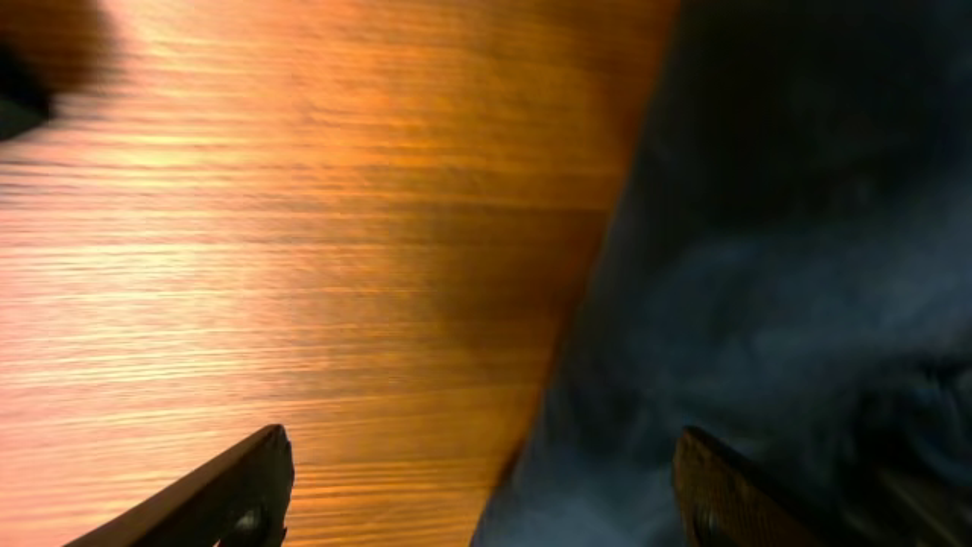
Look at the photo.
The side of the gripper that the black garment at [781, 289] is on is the right.
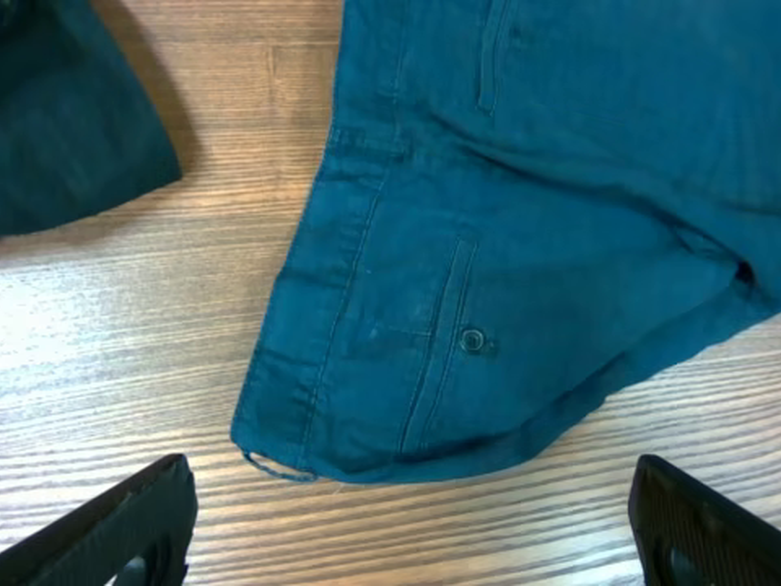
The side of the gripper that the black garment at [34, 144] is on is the left.
